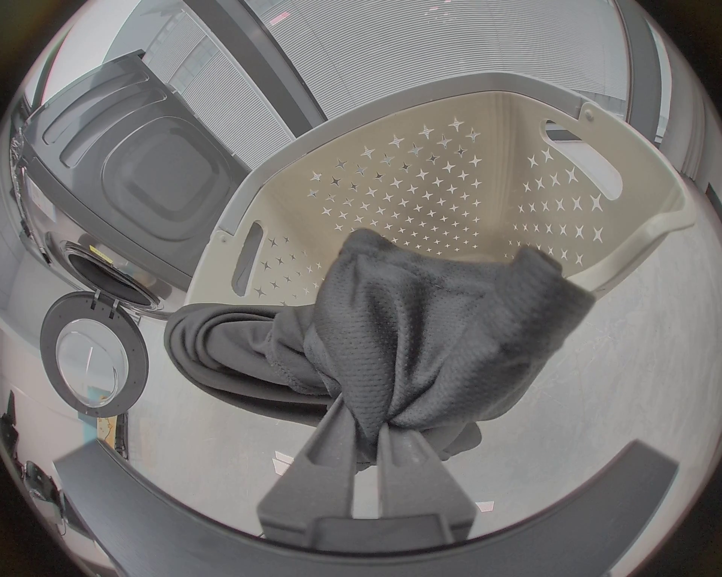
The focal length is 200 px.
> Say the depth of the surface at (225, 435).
Approx. 18.6 inches
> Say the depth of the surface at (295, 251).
Approx. 11.6 inches
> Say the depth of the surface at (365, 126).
Approx. 7.6 inches
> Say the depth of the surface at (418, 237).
Approx. 13.8 inches
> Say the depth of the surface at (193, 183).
Approx. 11.9 inches
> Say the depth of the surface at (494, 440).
Approx. 9.5 inches
